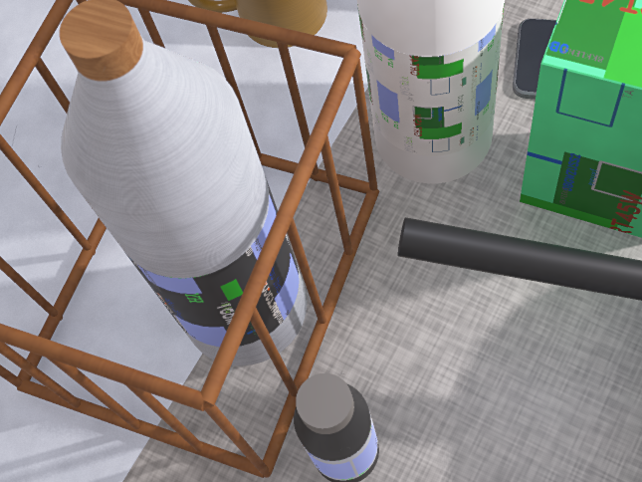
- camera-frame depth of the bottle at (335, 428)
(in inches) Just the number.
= 20
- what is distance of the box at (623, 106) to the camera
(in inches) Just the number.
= 20
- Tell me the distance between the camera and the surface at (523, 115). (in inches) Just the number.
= 27
